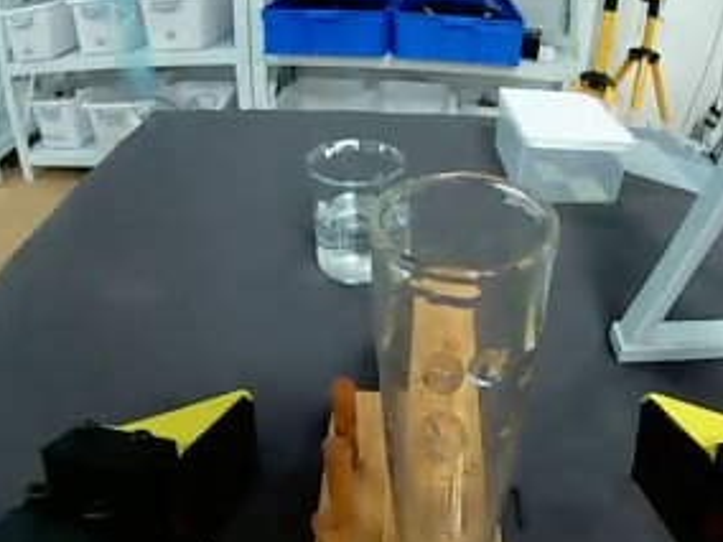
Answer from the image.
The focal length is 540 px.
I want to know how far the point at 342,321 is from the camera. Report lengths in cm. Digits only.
34.8

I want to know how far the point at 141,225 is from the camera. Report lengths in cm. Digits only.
44.0

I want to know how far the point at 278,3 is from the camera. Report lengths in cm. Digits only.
172.3

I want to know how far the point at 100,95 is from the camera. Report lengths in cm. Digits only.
199.4

